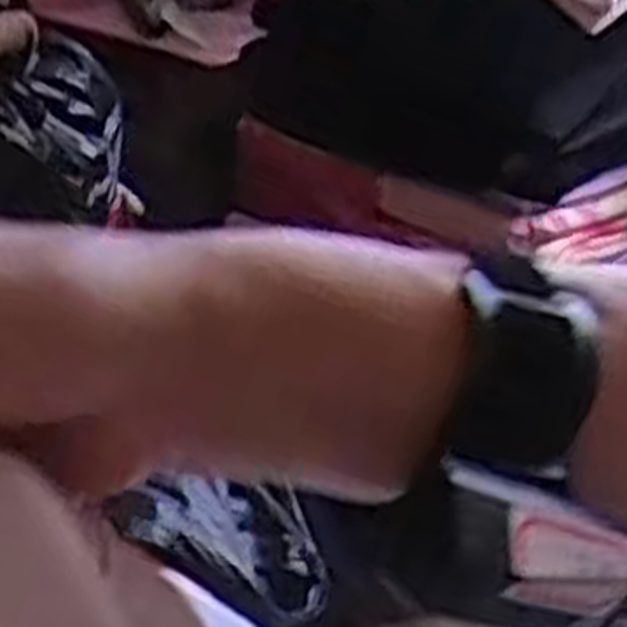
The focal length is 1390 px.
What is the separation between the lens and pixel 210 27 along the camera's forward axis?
144.4 cm

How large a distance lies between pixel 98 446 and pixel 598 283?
0.462 ft

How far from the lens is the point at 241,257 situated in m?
0.323

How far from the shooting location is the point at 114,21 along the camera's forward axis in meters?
1.573

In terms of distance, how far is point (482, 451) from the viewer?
1.128 feet

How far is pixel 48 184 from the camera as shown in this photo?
1294 mm

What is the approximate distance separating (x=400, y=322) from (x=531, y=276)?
0.131 ft

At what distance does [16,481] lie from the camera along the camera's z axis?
29.3 cm

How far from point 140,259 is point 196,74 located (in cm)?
122.5

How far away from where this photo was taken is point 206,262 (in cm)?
31.5

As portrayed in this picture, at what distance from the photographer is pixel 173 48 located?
1531 mm

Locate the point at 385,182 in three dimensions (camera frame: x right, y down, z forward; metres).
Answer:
(0.063, -0.115, 1.239)

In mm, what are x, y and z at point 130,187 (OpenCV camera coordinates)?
(-186, -127, 1427)

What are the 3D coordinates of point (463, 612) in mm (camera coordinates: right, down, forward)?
(35, 70, 321)

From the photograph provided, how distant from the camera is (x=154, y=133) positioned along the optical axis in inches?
52.90
